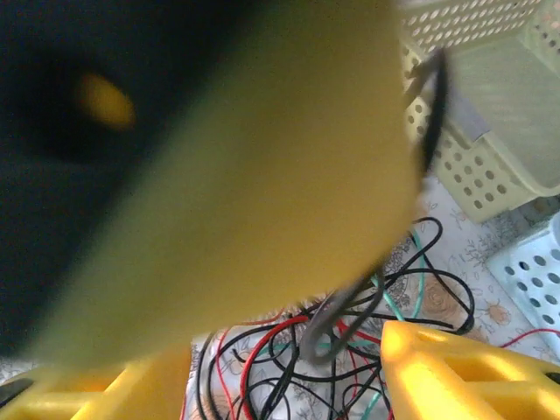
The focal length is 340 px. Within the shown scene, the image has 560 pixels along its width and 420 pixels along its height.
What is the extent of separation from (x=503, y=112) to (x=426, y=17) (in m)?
0.149

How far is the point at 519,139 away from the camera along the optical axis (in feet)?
1.229

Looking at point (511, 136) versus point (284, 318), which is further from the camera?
point (511, 136)

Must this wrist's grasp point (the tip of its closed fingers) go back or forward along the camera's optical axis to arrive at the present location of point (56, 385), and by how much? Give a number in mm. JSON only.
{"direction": "back", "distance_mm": 31}

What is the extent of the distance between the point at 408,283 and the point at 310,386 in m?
0.116

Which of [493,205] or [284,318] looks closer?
[284,318]

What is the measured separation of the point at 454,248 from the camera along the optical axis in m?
0.308

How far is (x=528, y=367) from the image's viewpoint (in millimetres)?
65

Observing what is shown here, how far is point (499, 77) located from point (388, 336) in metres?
0.453

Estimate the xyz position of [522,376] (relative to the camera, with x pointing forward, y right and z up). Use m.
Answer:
(0.062, 0.044, -0.031)

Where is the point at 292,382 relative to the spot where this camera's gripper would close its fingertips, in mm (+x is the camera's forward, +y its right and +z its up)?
(145, 6, -85)

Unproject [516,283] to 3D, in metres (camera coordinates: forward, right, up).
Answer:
(0.278, 0.193, -0.061)

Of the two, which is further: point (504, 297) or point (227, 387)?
point (504, 297)

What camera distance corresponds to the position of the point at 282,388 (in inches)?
9.11

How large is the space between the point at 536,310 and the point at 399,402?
0.262m

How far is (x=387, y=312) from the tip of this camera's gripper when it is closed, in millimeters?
203

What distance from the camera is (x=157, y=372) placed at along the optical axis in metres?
0.070

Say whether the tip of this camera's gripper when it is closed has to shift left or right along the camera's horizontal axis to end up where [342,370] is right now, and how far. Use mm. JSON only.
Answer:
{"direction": "right", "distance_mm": 43}

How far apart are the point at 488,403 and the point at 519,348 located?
0.924 ft

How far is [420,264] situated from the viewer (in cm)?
29.5

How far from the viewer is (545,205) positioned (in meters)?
0.346

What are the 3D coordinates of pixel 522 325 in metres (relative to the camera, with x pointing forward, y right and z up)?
(0.286, 0.203, -0.098)

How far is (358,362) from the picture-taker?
252 millimetres

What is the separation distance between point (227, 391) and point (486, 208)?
259mm

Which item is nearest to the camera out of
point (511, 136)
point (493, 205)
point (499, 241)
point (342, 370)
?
point (342, 370)

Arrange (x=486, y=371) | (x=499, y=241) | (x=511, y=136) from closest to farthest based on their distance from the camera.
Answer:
(x=486, y=371)
(x=499, y=241)
(x=511, y=136)

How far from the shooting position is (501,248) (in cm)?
31.6
